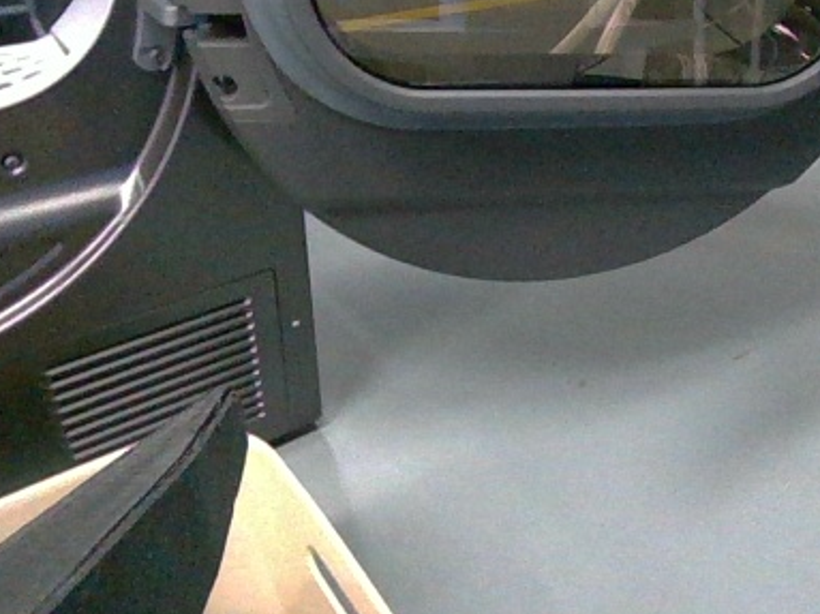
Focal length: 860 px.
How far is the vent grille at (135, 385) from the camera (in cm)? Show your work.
Actual size ≈ 15.3 cm
Endpoints: (52, 405), (258, 358)
Size in the image = √((258 − 52)² + (405 − 358)²) = 211 px
Distance = focal length × actual size ÷ size in the image = 860 × 15.3 ÷ 211 = 62.4 cm
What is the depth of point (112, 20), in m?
0.512
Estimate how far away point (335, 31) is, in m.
0.491
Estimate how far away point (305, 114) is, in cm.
51.6
